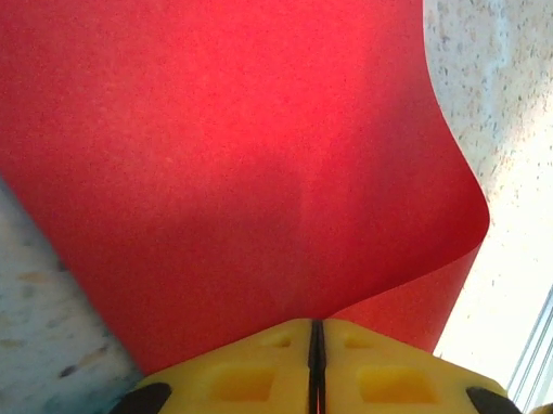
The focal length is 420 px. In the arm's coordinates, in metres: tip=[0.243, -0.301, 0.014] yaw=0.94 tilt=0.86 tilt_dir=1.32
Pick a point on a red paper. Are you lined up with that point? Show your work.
Red paper: pixel (202, 103)
Spot straight below the gripper: (303, 332)
Gap right in the image ≈ -0.024 m
Gap up in the image ≈ 0.051 m
Image right, in the arm's axes = (cos(yaw), sin(yaw)) = (cos(0.94), sin(0.94)) = (0.590, 0.808)
Image up, in the arm's axes = (-sin(yaw), cos(yaw)) = (-0.808, 0.590)
Move = gap right × image right + gap up × image up = -0.024 × (0.590, 0.808) + 0.051 × (-0.808, 0.590) = (-0.055, 0.011) m
Target = tip + move = (0.243, -0.301) + (-0.055, 0.011) = (0.188, -0.290) m
Distance to move = √((-0.055)² + 0.011²) = 0.056 m
Lined up (within 0.02 m)? 0.056 ≥ 0.02, so no
